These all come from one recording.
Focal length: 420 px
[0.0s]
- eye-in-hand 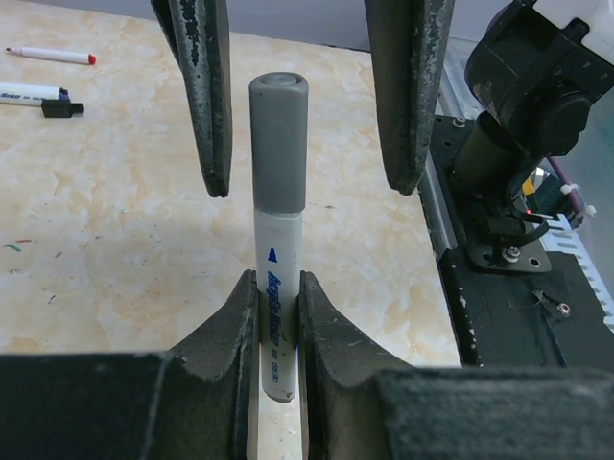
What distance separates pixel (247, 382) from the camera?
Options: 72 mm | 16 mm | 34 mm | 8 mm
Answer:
72 mm
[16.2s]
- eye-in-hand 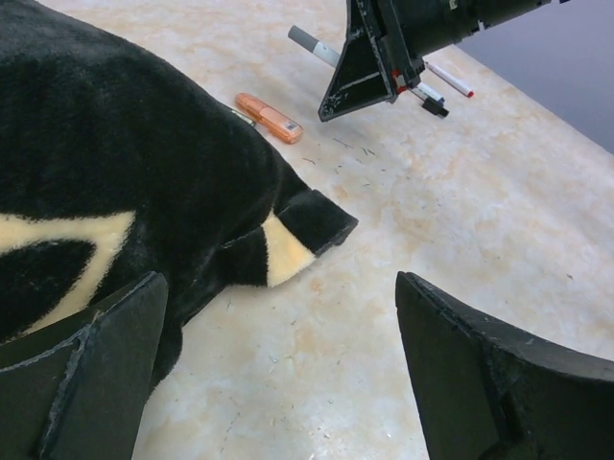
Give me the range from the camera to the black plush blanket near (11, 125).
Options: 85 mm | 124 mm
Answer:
124 mm
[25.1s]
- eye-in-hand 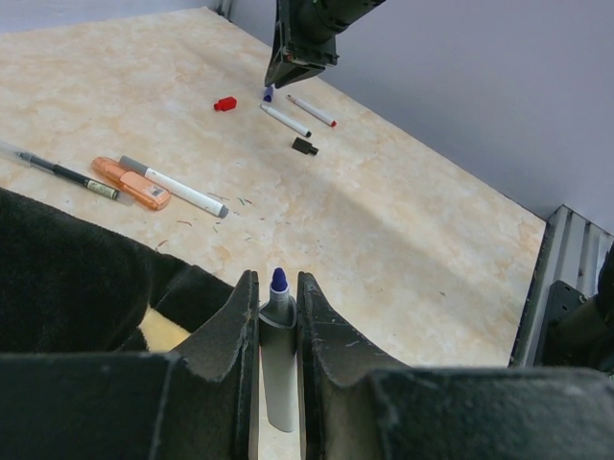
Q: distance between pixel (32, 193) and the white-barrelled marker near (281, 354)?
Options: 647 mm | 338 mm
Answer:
338 mm
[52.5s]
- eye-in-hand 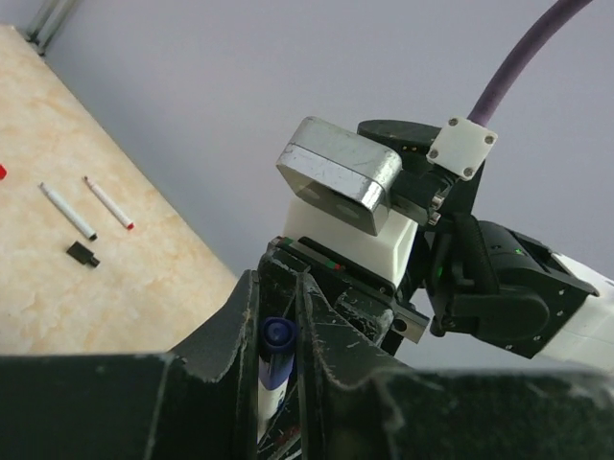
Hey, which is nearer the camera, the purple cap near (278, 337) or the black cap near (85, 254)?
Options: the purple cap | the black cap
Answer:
the purple cap
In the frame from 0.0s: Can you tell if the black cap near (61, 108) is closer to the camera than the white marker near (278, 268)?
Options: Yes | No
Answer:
No
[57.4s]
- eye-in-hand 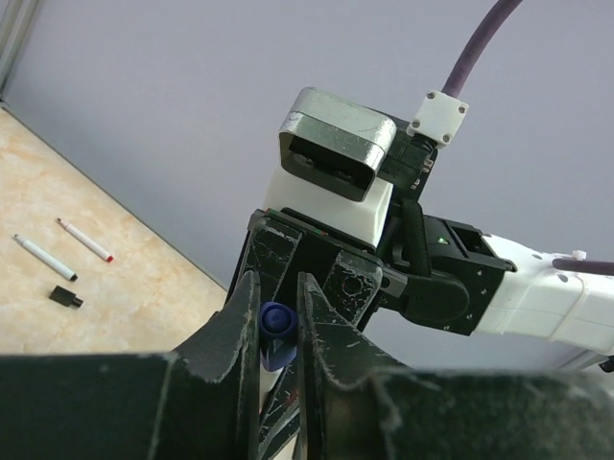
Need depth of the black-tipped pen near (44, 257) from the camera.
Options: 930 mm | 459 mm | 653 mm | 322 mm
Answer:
459 mm
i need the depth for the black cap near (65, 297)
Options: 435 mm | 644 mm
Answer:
435 mm
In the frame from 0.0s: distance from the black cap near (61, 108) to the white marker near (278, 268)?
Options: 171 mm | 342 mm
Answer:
342 mm
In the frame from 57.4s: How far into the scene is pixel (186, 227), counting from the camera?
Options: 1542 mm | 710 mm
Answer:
710 mm
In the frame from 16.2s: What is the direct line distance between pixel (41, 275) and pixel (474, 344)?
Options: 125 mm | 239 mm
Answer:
125 mm
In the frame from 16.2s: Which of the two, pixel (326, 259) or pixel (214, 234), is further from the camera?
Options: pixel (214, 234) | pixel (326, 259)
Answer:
pixel (326, 259)
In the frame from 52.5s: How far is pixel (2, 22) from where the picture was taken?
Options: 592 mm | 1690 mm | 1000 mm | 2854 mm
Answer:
592 mm
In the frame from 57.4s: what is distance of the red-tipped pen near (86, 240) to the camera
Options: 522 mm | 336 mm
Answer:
522 mm
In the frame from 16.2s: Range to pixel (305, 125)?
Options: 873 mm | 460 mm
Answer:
460 mm
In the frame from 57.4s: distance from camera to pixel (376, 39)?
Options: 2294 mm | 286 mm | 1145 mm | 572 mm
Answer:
572 mm
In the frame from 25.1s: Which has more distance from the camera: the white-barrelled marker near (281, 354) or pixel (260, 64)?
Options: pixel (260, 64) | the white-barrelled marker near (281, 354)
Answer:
pixel (260, 64)
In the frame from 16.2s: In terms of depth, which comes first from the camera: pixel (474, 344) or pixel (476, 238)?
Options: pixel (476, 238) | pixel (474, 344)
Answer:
pixel (474, 344)
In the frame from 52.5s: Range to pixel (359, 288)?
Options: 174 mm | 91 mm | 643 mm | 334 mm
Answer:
174 mm
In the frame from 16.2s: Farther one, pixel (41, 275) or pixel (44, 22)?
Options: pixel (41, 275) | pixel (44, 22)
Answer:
pixel (44, 22)
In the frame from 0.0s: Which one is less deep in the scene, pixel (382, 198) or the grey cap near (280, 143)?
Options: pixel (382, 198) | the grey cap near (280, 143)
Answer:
the grey cap near (280, 143)
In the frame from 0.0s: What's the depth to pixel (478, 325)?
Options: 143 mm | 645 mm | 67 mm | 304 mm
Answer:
304 mm
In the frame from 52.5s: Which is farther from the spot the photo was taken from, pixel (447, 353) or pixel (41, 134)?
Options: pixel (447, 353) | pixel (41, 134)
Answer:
pixel (447, 353)
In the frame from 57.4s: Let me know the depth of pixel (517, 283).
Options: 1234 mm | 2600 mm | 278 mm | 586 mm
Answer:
278 mm
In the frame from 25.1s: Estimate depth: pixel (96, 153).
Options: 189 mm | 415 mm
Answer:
415 mm
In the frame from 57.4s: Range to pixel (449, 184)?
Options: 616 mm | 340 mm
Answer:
616 mm
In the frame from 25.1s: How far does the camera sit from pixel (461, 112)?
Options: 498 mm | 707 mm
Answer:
707 mm
